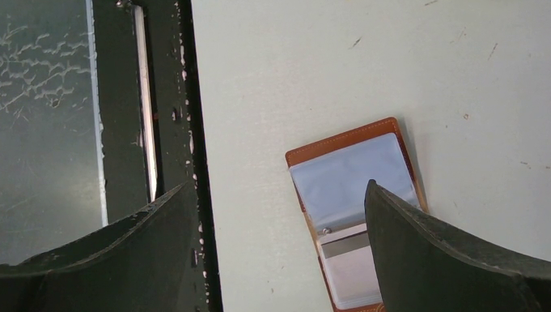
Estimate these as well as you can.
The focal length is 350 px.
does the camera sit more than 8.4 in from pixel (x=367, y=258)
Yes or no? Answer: yes
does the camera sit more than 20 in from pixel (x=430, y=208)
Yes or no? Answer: no
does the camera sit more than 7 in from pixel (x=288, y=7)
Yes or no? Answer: yes
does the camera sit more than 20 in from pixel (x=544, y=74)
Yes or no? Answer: no
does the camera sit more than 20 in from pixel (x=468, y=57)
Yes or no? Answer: no
